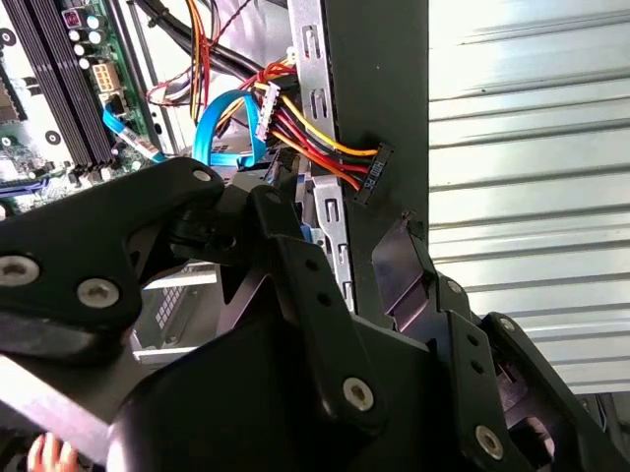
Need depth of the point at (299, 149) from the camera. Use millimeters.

~154mm.

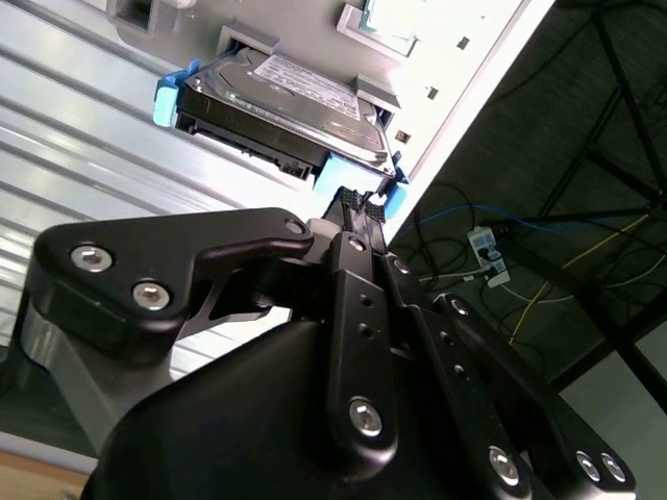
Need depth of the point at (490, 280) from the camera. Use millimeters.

~1354mm.

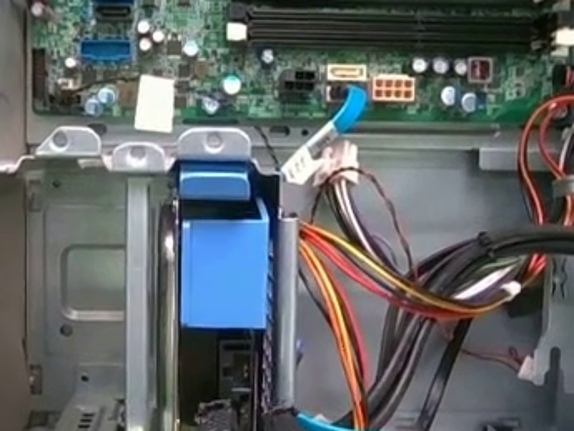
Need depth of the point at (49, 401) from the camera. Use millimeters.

~308mm.

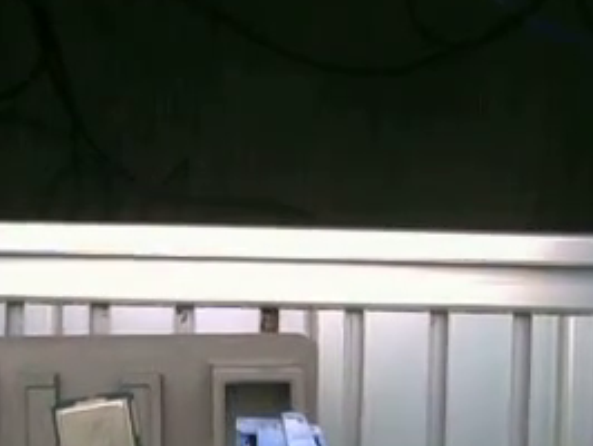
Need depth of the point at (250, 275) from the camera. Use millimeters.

~410mm.

